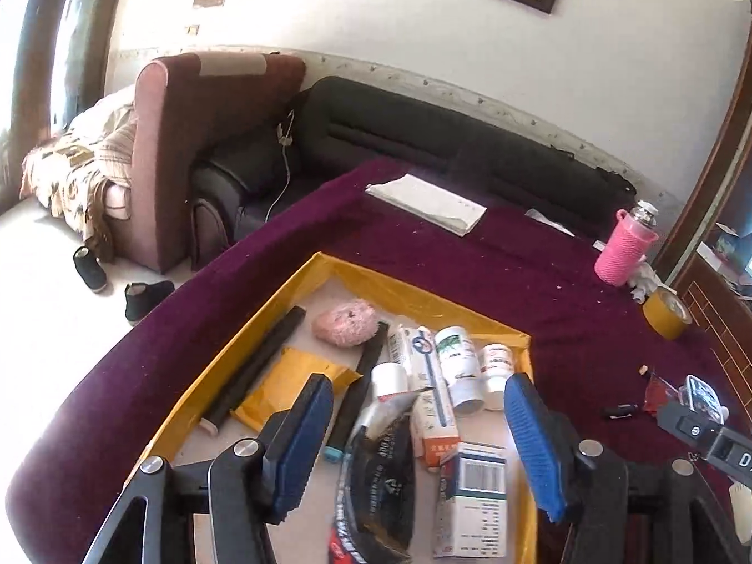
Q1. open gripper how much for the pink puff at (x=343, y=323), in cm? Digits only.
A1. 4.3

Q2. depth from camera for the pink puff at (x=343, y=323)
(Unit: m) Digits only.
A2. 0.274

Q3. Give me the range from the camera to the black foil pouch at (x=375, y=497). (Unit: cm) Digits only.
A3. 15.9

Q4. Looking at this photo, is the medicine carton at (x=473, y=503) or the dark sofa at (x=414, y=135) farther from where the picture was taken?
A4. dark sofa

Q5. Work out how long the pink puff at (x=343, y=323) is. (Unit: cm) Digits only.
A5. 6.0

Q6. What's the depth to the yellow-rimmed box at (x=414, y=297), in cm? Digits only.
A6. 32.3

